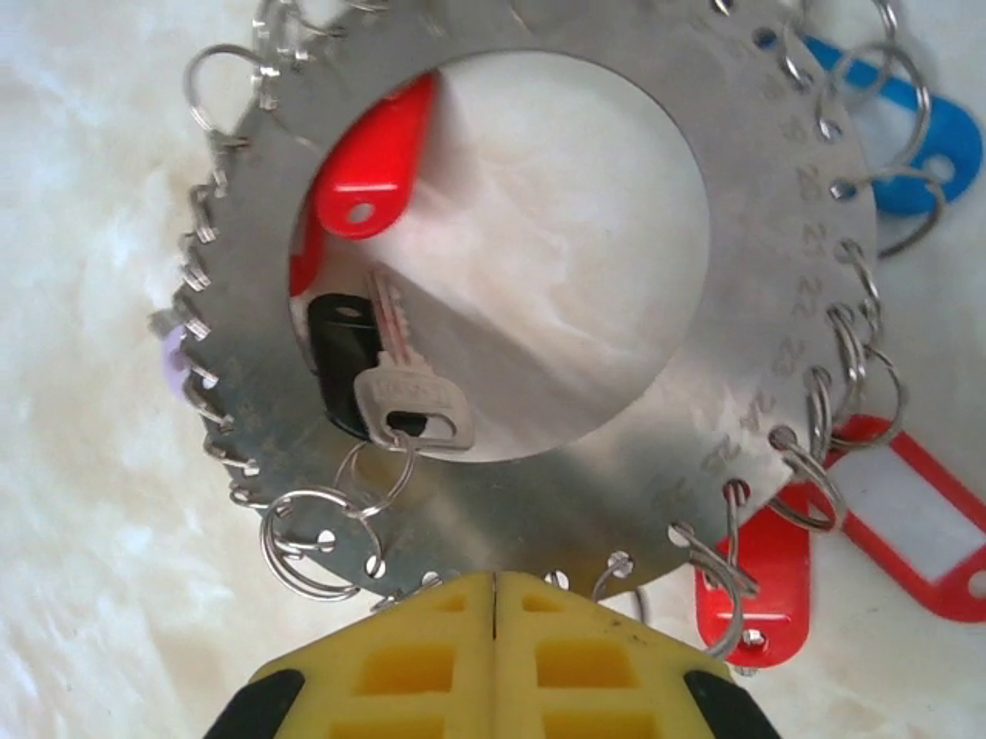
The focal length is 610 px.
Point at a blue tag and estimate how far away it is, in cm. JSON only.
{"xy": [952, 139], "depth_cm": 11.3}
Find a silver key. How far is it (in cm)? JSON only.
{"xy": [402, 384], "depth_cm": 12.3}
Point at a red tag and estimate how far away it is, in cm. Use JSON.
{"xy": [915, 519], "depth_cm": 12.0}
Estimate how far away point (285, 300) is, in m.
0.128
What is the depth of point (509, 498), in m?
0.111
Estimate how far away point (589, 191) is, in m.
0.133
